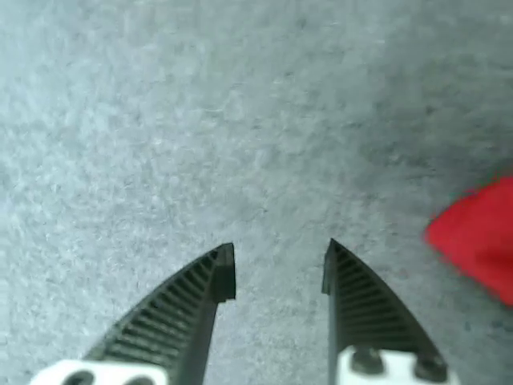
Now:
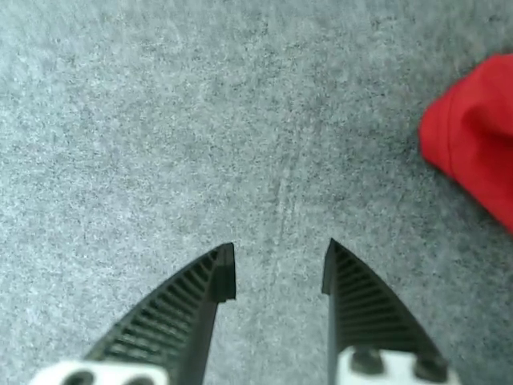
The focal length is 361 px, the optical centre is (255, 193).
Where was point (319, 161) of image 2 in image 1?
[366, 233]
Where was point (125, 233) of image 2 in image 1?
hidden
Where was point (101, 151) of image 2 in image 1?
[159, 205]
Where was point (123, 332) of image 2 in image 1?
on the gripper
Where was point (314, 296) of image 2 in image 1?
hidden
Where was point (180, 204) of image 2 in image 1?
hidden
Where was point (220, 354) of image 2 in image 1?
out of view
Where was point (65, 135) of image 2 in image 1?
[126, 187]
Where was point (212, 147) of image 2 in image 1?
[264, 210]
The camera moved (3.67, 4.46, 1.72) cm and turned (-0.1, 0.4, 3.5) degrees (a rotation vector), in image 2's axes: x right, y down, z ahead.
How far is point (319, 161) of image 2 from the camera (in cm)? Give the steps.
Match in image 1: (366, 233)
Lens distortion: small
Without the rotation = (366, 233) rotated by (0.1, -0.4, -3.5) degrees = (365, 226)
Disparity in y = 226 - 161 = 65 px
Pixels from centre = 226 - 193 = 33 px
Depth = (focal length * move down - pixels from centre * move ahead) / disparity = (361 * 4.46 - 33 * 1.72) / 65 = (1610.06 - 56.76) / 65 = 1553.3 / 65 = 23.9 cm
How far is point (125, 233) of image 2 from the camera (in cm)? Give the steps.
Match in image 1: hidden, so can't triangulate
Depth by eye: about 26.5 cm
